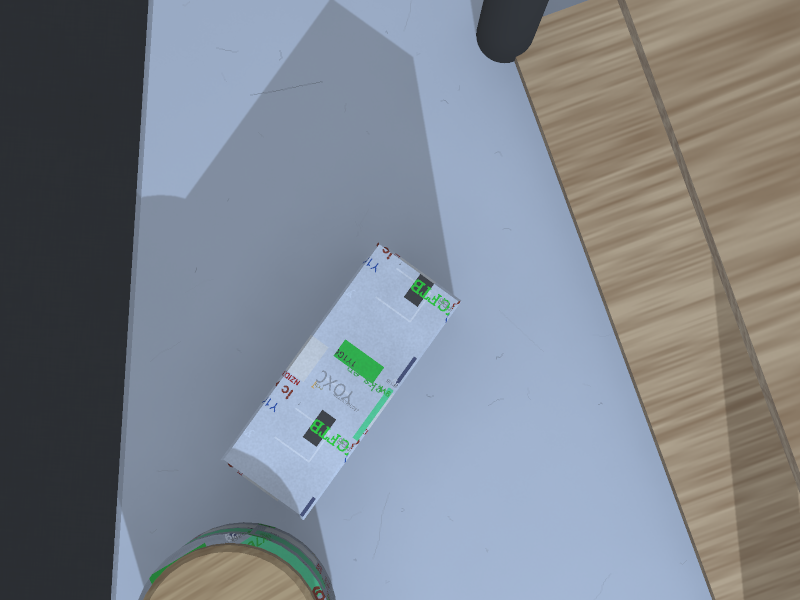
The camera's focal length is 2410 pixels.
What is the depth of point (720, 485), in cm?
83.4
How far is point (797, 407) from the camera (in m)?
0.547
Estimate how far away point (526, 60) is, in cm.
83.9
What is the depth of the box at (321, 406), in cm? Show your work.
Real span ≈ 8.7 cm
Edges: (262, 489), (419, 271)
Apparent span = √((419 − 262)² + (489 − 271)²) = 269 px
Distance from the camera = focal length × real span ÷ apparent span = 2410 × 8.7 ÷ 269 = 77.9 cm
